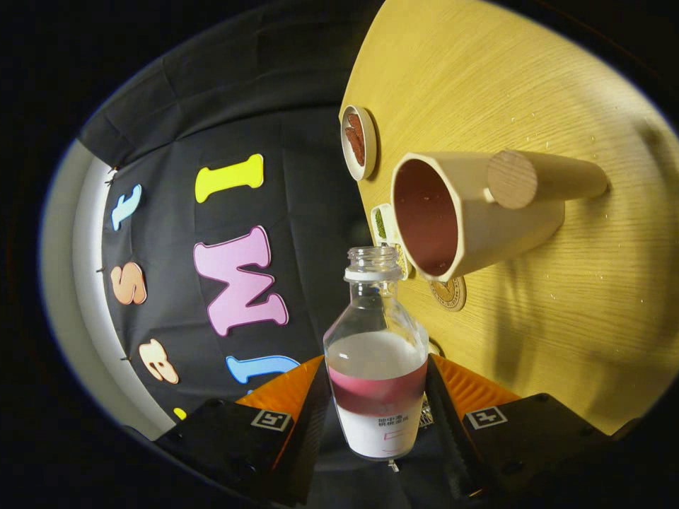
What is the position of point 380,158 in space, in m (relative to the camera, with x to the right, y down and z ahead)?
(0.076, -0.224, 0.429)

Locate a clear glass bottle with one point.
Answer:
(375, 332)

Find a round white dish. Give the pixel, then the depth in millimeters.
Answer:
[357,142], 492 millimeters

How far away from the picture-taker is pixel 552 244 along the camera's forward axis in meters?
0.132

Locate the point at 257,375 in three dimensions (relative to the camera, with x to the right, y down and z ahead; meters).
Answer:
(-0.309, 0.472, 0.673)

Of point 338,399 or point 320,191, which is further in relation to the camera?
point 320,191

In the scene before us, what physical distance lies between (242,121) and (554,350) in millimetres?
1197

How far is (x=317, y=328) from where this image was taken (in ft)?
2.293

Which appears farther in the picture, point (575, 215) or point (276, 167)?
point (276, 167)

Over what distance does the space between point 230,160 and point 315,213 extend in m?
0.446

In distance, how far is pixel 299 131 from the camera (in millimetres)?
781

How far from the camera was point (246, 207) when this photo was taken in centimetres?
73.8

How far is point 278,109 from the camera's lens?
787 mm

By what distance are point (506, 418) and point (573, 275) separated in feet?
0.499

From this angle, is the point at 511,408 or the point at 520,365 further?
the point at 520,365

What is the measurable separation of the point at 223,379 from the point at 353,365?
0.855 m

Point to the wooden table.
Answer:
(602, 282)

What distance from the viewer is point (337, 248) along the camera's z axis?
730 millimetres

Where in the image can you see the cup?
(481, 213)

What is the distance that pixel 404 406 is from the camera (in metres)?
0.103

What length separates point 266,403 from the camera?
8.6cm
